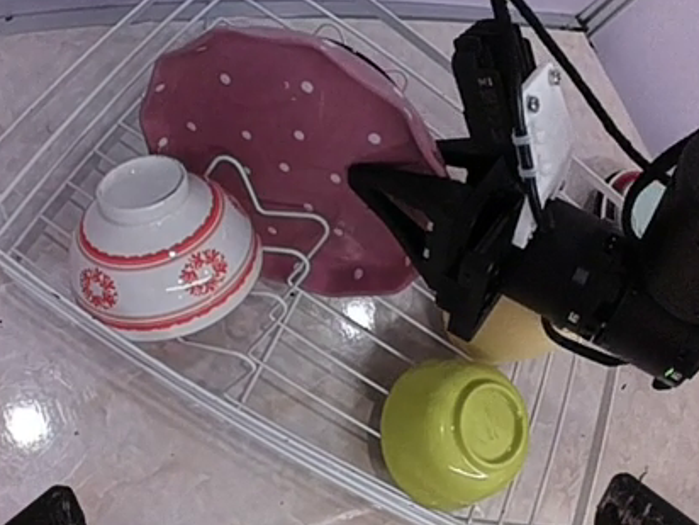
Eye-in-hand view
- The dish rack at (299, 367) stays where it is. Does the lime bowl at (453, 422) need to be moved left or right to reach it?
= left
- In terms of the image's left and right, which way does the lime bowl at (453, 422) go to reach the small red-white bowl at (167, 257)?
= left
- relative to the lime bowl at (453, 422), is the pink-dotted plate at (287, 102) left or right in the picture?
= left
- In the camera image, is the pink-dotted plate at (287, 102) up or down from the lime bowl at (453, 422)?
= up
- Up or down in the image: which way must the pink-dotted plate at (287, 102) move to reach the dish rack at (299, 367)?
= down
